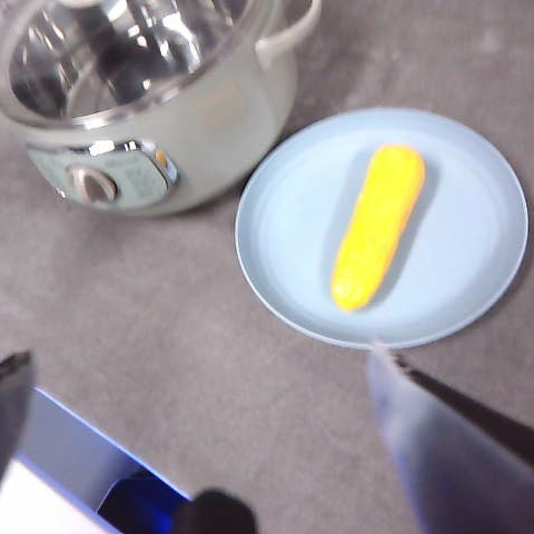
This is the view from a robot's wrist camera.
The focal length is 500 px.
1. What's the z-distance of the sage-green steamer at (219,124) from the camera, in centimetres? No need to be exact.
36 cm
2. what's the side-to-side gap from the fingers to the sage-green steamer
Answer in centimetres. No need to be exact.
right by 1 cm
3. How far should the hand move laterally to line up with the yellow corn, in centimetres? No need to be exact.
right by 12 cm
4. Is the light-blue plate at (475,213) rightward of where the gripper currently is?
yes
5. In the tool frame, what's the up-or-down component of the offset to the sage-green steamer from the tool axis, in centimetres? No need to be exact.
up by 4 cm
6. Tool tip moves 10 cm along its heading. Still short of the yellow corn afterwards?
yes
